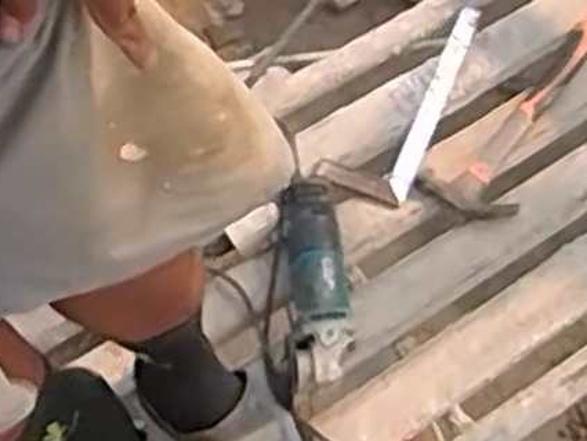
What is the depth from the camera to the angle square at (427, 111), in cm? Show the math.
Edges: (479, 10), (322, 180)
Real size across the line of sight ≈ 29.1 cm
Size in the image = √((479 - 322)² + (180 - 10)²) = 231 px
Focal length ≈ 1050 px
Distance from the camera = focal length × real size / size in the image = 1050 × 29.1 / 231 = 132.3 cm
